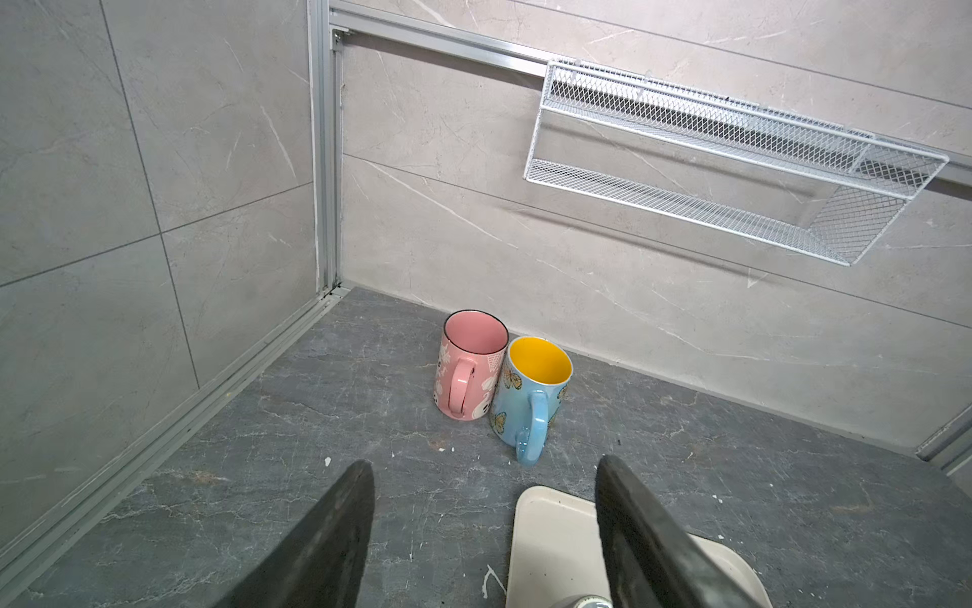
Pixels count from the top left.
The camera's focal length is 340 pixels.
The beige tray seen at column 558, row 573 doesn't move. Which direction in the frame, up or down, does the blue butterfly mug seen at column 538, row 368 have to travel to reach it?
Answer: Down
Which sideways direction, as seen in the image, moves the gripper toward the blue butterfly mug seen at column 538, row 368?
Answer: Right
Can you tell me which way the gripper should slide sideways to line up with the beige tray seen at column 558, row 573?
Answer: Right
